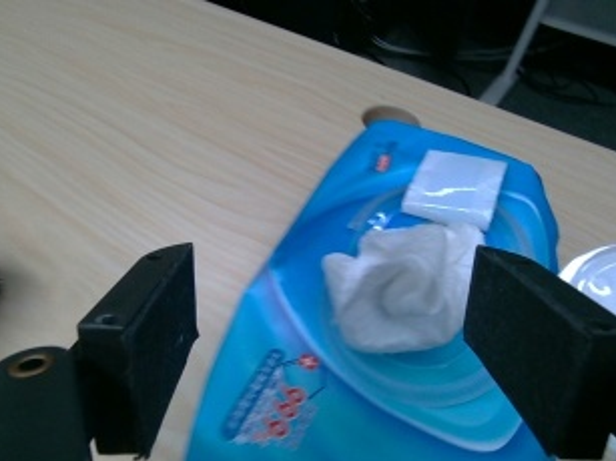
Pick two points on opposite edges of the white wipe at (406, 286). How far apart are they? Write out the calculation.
True size ≈ 4.6 cm
Edge pixels: (400, 230), (414, 349)
Size in pixels = √((414 - 400)² + (349 - 230)²) = 120 px
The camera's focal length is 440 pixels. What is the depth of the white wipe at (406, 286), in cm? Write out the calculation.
Distance from the camera = focal length · true size / size in pixels = 440 · 4.6 / 120 = 16.9 cm
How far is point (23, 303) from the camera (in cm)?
23.3
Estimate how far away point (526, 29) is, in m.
1.340
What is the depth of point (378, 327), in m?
0.158
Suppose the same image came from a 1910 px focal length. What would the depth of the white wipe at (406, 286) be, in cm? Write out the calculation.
Distance from the camera = focal length · true size / size in pixels = 1910 · 4.6 / 120 = 73.2 cm
